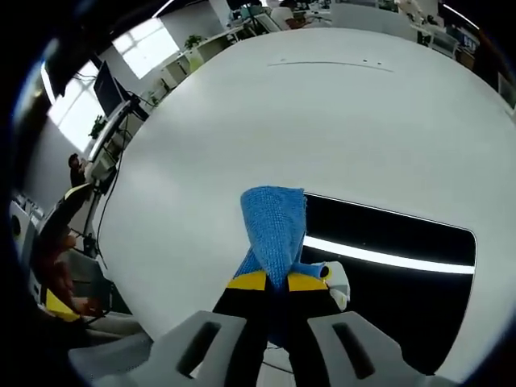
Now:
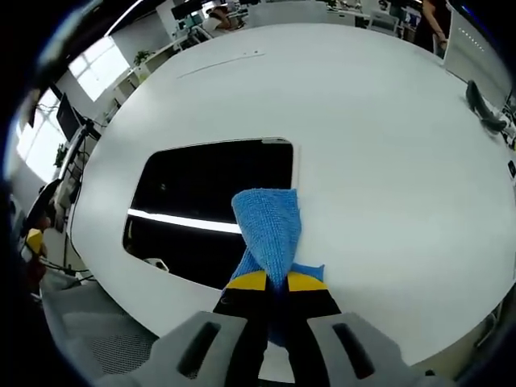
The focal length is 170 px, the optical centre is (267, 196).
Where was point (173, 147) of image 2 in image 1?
[345, 201]
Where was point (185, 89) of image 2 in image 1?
[310, 88]
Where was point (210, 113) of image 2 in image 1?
[391, 158]
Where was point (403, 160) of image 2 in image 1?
out of view
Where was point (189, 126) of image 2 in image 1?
[365, 170]
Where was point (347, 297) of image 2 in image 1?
out of view
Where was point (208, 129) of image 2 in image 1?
[400, 191]
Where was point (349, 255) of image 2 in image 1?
out of view
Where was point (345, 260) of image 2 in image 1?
out of view
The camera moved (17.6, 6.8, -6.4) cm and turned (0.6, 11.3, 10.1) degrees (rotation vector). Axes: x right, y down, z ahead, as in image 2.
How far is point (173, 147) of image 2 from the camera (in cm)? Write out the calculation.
Same point in image 1: (345, 201)
Lens distortion: too large to triangulate
Depth by eye ~ 21.3 cm
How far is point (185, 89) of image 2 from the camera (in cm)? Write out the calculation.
Same point in image 1: (310, 88)
Lens distortion: too large to triangulate
Depth by eye ~ 29.1 cm
